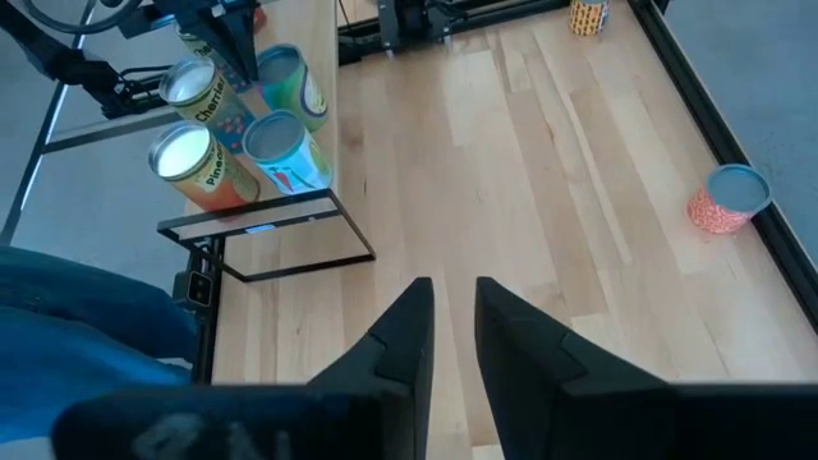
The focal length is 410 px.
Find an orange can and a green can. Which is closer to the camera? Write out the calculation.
Orange can: pixel (192, 160), depth ≈ 39.5 cm
Green can: pixel (290, 91), depth ≈ 45.1 cm
Compare the depths: 39.5 < 45.1
Closer to the camera: orange can
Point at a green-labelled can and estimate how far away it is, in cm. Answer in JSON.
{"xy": [194, 88], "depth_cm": 44.2}
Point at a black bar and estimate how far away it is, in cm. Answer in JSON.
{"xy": [794, 262], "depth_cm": 46.0}
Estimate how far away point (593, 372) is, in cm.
5.9
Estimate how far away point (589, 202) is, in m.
0.555
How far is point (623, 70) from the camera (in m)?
0.639
